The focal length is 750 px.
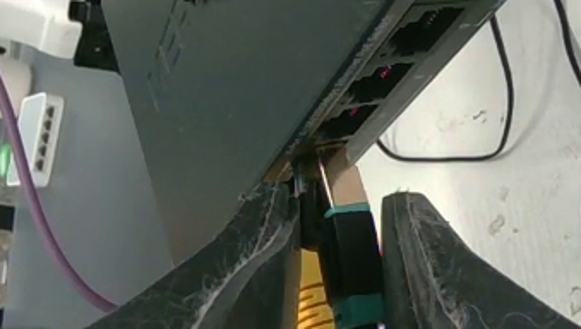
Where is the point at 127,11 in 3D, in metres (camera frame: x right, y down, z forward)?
(-0.046, -0.044, 0.217)

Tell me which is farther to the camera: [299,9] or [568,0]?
[568,0]

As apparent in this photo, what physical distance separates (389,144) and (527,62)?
0.341 feet

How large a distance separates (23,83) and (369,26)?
0.894 metres

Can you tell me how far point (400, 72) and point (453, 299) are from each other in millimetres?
48

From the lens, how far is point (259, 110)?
0.145 meters

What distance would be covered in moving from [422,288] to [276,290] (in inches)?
1.11

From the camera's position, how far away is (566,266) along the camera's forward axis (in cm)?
34.6

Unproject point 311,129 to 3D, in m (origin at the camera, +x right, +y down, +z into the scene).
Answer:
(0.004, -0.006, 0.132)

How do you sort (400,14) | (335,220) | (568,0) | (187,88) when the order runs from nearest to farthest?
(400,14), (335,220), (187,88), (568,0)

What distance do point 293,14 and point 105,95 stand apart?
68.1 centimetres

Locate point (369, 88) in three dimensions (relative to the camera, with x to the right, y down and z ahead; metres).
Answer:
(0.014, -0.013, 0.126)

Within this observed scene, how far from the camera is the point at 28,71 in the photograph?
0.940 m

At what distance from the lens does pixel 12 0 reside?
1.483 ft

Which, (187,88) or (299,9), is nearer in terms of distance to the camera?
(299,9)

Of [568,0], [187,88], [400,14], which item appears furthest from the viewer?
[568,0]

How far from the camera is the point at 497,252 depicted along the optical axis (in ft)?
1.241

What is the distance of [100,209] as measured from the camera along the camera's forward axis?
0.734 m

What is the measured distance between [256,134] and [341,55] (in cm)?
3.9

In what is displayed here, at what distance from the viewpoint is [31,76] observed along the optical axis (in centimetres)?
93.8

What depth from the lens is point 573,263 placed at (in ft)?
1.125

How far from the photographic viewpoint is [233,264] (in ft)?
0.336
